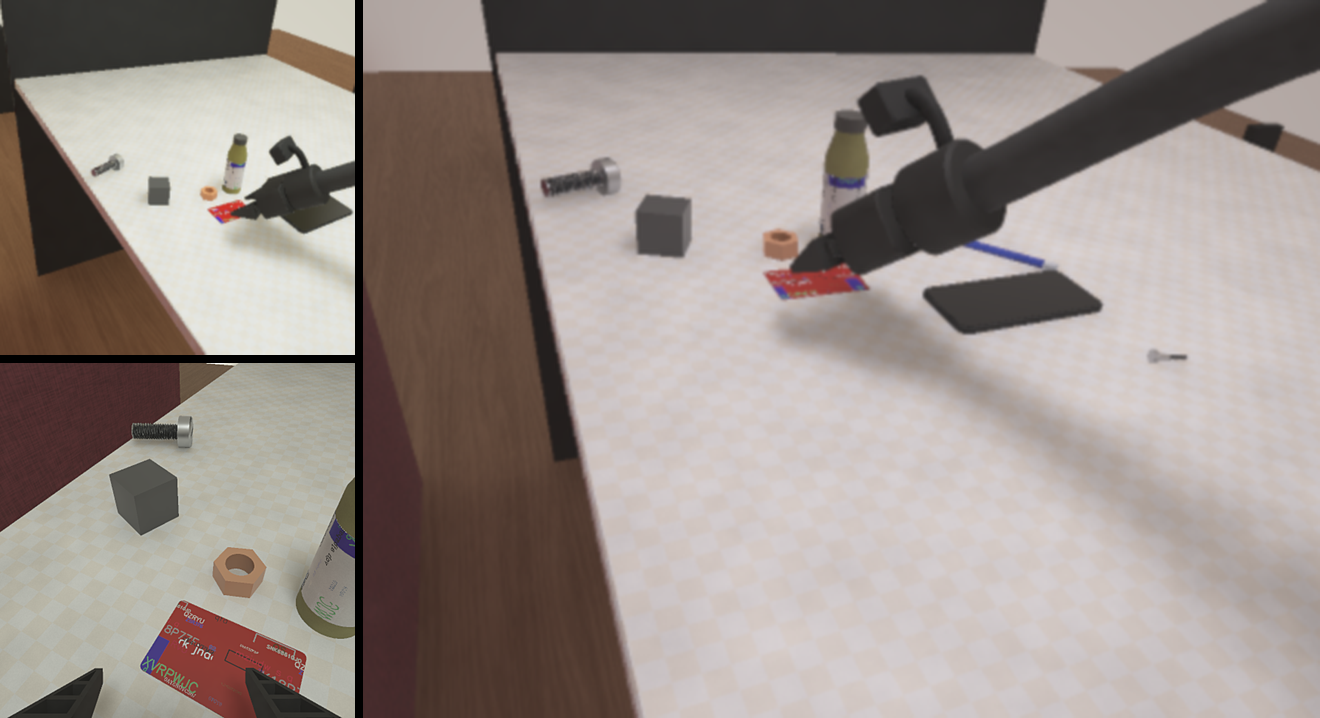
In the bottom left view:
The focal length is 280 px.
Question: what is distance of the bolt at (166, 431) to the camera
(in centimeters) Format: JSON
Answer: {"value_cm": 35.2}

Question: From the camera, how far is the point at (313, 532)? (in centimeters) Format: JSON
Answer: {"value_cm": 24.4}

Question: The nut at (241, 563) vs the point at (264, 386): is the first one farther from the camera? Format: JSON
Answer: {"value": false}

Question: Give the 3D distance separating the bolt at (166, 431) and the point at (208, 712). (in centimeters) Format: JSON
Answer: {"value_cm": 30.7}

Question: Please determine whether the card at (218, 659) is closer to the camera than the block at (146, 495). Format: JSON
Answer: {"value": true}

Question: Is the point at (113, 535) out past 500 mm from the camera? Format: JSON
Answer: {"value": false}

